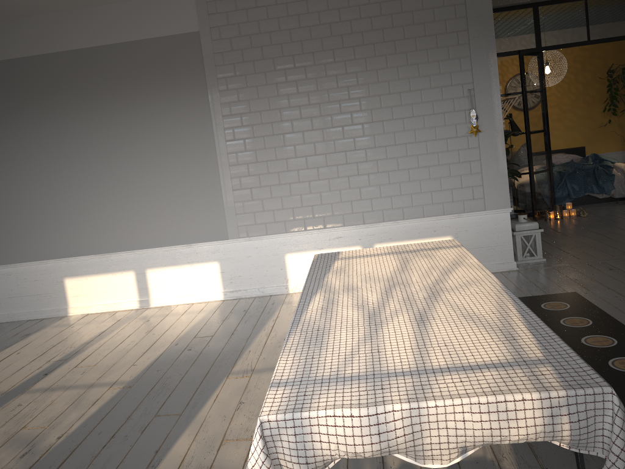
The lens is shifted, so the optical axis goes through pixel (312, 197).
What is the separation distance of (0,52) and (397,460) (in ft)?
17.2

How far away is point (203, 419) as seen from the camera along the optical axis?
9.69 ft

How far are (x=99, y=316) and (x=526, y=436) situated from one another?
4953 mm

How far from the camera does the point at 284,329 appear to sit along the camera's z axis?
4264 mm

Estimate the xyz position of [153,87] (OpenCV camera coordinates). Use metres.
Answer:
(-1.55, -1.07, 5.25)

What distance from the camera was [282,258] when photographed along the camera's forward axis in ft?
17.5

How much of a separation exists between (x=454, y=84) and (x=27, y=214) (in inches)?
174

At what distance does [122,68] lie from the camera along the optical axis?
17.2ft

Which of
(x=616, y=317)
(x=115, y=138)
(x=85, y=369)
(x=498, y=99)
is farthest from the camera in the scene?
(x=115, y=138)

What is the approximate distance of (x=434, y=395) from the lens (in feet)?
4.16

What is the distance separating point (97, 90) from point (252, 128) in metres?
1.59

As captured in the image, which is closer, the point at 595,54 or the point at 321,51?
the point at 321,51

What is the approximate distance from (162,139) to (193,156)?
14.0 inches

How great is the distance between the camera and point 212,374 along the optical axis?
3.56 meters

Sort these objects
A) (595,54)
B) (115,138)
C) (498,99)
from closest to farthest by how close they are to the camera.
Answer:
(498,99) < (115,138) < (595,54)

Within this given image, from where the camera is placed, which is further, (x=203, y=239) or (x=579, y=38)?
(x=579, y=38)

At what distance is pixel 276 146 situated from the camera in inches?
204

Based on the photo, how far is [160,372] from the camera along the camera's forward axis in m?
3.69

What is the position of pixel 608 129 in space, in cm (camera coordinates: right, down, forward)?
(558, -129, 1016)

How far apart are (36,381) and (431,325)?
327 centimetres

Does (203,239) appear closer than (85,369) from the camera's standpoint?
No

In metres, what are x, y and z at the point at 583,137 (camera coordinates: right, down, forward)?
(5.12, -1.13, 10.21)

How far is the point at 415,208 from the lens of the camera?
5147mm
